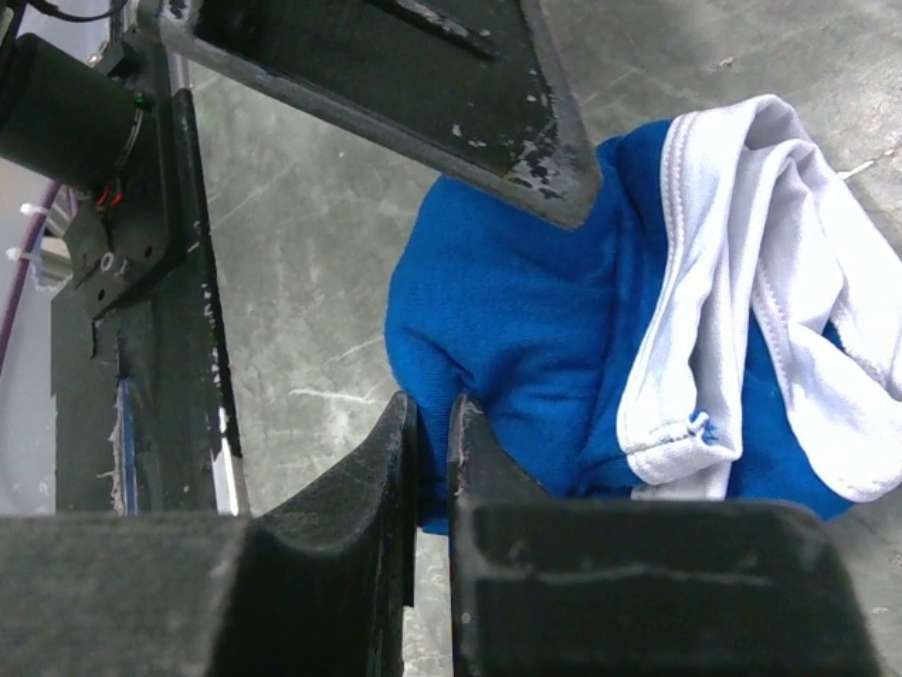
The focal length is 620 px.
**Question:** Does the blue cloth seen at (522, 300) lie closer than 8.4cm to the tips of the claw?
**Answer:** Yes.

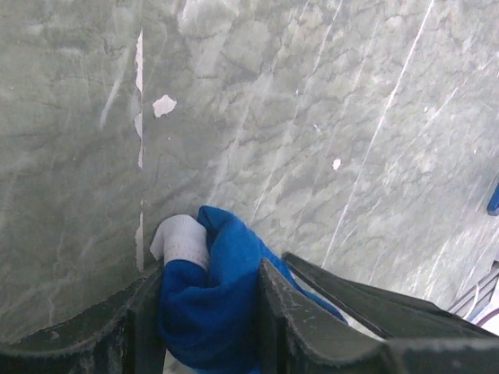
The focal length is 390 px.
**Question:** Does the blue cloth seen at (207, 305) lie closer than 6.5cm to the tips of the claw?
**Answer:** Yes.

